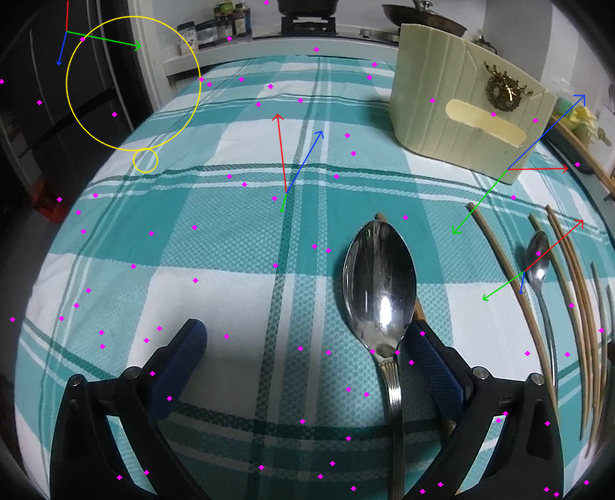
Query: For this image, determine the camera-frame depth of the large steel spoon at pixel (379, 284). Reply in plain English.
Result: 107 millimetres.
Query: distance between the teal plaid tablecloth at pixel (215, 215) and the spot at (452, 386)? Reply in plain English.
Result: Roughly 158 millimetres in a straight line.
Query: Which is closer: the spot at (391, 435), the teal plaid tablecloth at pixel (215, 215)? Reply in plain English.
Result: The spot at (391, 435) is nearer the lens.
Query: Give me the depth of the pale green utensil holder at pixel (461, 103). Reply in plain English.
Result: Roughly 135 millimetres from the viewpoint.
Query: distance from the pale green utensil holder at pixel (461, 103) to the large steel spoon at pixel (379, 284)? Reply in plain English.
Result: The distance is about 171 millimetres.
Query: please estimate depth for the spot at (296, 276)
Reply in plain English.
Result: The camera is 124 millimetres from the spot at (296, 276).
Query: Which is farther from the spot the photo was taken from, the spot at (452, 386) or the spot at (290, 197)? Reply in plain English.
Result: It's the spot at (290, 197).
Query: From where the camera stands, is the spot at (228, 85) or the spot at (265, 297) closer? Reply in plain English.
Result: The spot at (265, 297) is closest.
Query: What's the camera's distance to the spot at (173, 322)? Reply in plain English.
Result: Around 108 millimetres.
